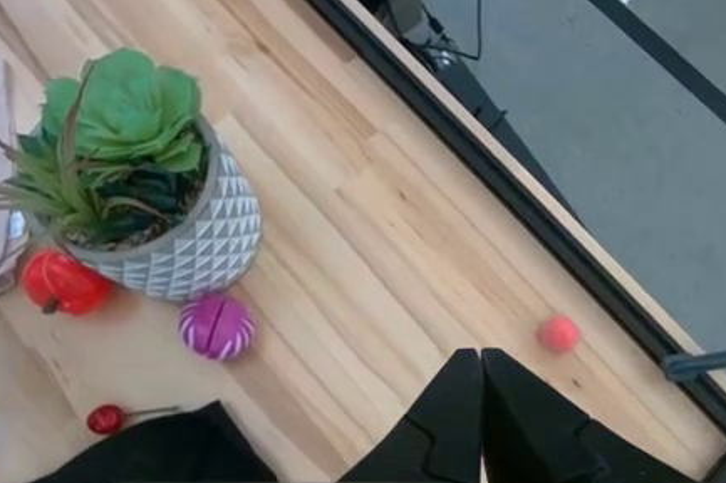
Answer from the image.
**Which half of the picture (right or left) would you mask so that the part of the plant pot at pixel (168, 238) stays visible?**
Right

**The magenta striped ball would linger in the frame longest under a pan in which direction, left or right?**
Left

